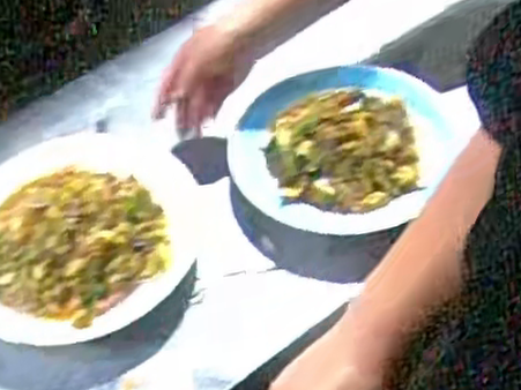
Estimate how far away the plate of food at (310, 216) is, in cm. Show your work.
Opposite edges: (227, 143), (461, 143)
Actual span ≈ 25.5 cm
Apparent span = 461 - 227 = 234 px
Focal length ≈ 860 px
Depth = focal length · actual span / apparent span = 860 · 25.5 / 234 = 93.7 cm
